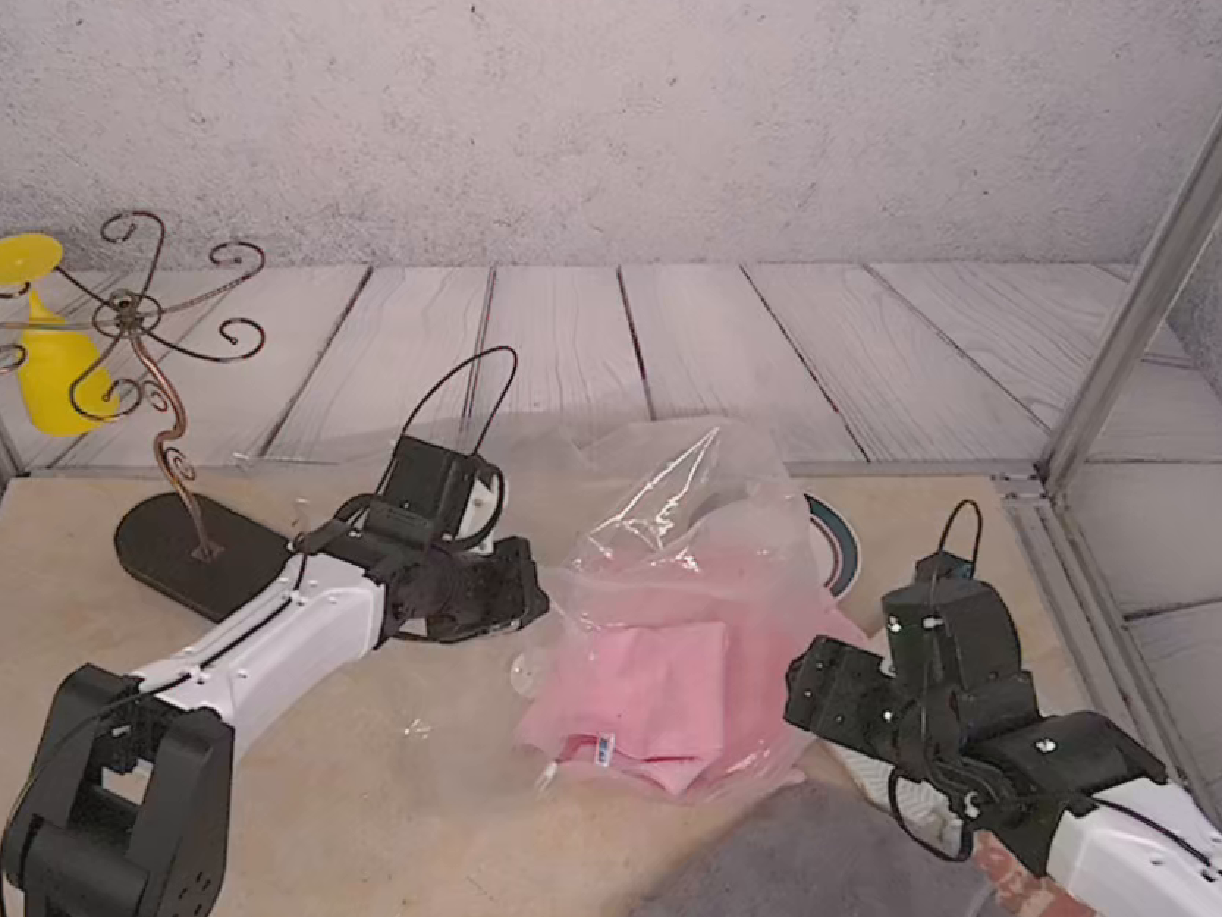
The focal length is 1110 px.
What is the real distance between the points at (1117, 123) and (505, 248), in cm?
54.6
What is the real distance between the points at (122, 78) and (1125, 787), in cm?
89.9
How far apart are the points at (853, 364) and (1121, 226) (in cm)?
26.8
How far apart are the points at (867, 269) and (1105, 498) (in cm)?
38.7
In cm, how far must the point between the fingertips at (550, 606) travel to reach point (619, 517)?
10.8
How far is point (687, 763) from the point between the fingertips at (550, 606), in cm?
17.1
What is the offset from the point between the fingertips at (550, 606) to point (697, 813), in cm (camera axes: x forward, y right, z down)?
1.9, 12.9, 18.0
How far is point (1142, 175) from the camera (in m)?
1.004
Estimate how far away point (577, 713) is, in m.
1.008
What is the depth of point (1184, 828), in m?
0.527
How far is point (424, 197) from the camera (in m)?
1.031
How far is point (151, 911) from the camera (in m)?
0.524
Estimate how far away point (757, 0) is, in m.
0.894
